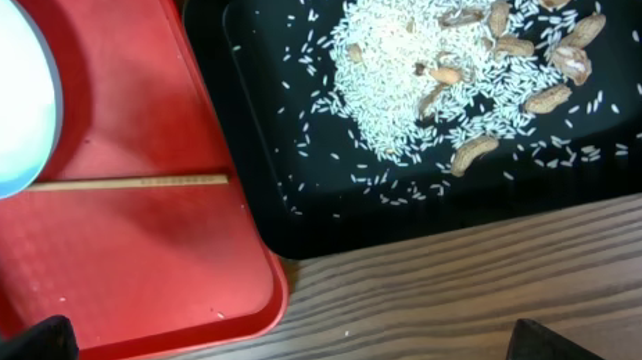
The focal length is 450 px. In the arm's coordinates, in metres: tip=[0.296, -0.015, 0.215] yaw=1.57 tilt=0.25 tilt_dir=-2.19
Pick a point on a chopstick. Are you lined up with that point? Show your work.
Chopstick: at (154, 182)
Going straight down, the gripper lands at: (360, 136)
Error right in the picture ≈ -0.158 m
Error up in the picture ≈ -0.044 m
Picture right, in the arm's axes = (cos(yaw), sin(yaw)) = (cos(1.57), sin(1.57)) = (0.001, 1.000)
Picture up, in the arm's axes = (-sin(yaw), cos(yaw)) = (-1.000, 0.001)
Move = error right · picture right + error up · picture up = -0.158 · (0.001, 1.000) + (-0.044) · (-1.000, 0.001) = (0.044, -0.158) m
Goal = tip + move = (0.296, -0.015) + (0.044, -0.158) = (0.340, -0.173) m
Length of the move = √(0.044² + (-0.158)²) = 0.164 m
Lined up (within 0.02 m)? 0.164 ≥ 0.02, so no
